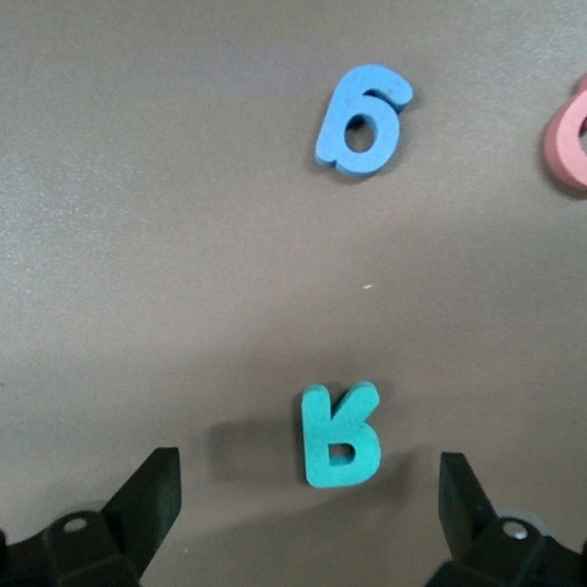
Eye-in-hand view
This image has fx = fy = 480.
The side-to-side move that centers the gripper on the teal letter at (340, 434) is 0.01 m right.
